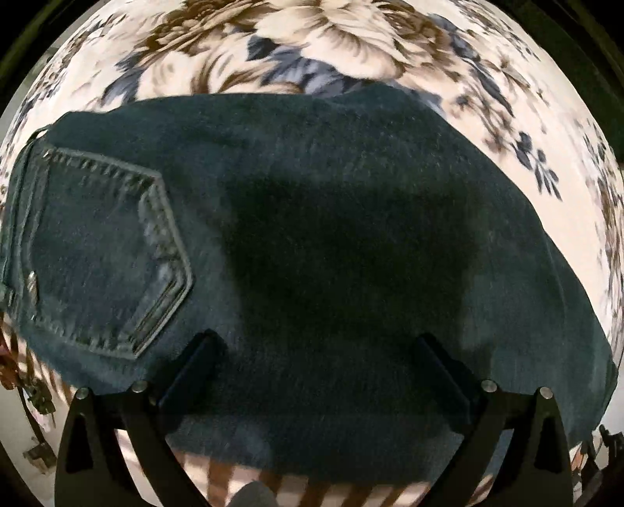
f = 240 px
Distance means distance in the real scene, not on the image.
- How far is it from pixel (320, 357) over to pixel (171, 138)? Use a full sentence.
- The vector from pixel (320, 357) to pixel (171, 138) has a length of 16.8 cm.
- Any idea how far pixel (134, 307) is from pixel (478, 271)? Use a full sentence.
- A string stretched from pixel (134, 307) to pixel (478, 271) would measure 20.5 cm.
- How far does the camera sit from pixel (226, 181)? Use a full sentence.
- From the lens, pixel (226, 181) is about 12.6 cm away.
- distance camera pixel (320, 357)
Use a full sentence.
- The image puts pixel (320, 357) at a depth of 11.3 cm.
